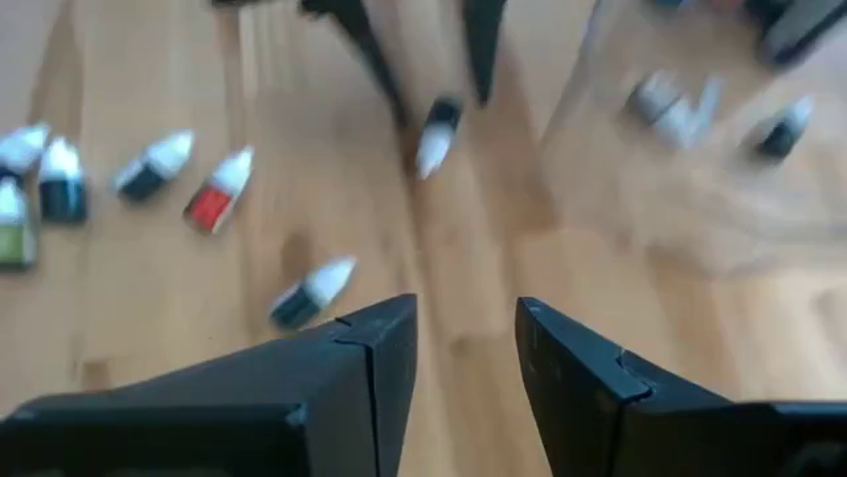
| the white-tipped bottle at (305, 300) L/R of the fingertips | Left. |
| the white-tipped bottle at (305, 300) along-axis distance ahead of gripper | 94 mm. |
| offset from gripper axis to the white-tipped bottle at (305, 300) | 74 mm left and 47 mm down. |
